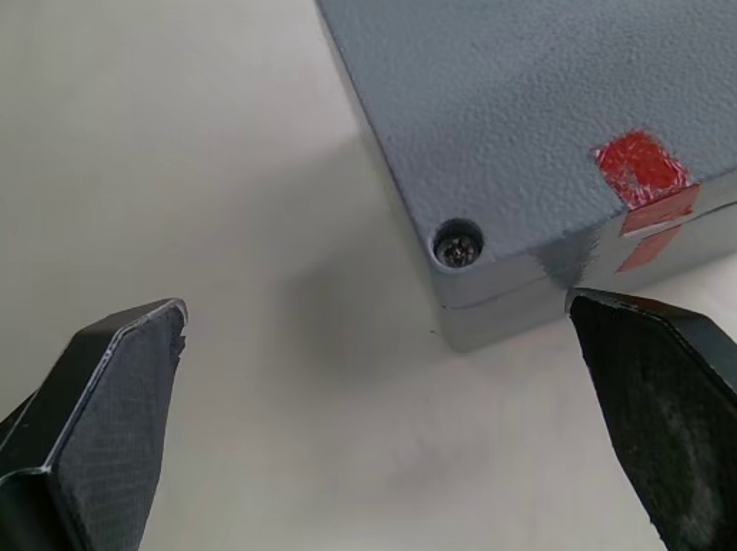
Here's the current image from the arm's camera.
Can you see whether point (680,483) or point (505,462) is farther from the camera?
Farther: point (505,462)
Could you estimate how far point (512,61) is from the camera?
Looks like 9.3 cm.
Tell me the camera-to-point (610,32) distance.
It's 9.2 cm away.
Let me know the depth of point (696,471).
Around 7.0 cm.
